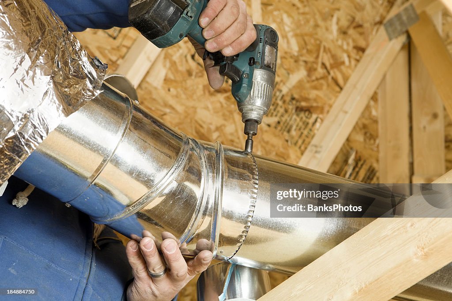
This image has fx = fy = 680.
The distance of the duct seam at (217, 196) from the metal duct pipe at (177, 187) is about 6.6 centimetres.
To fit around the metal duct pipe at (177, 187), the fingers should spread 15.2 centimetres.
The wood beam at (427, 120) has a width of 9.1 centimetres.
The camera sees the pipe ridge ring at (155, 188) at a depth of 97.8 centimetres.
The camera sees the wood beam at (427, 120) at a depth of 199.4 centimetres.
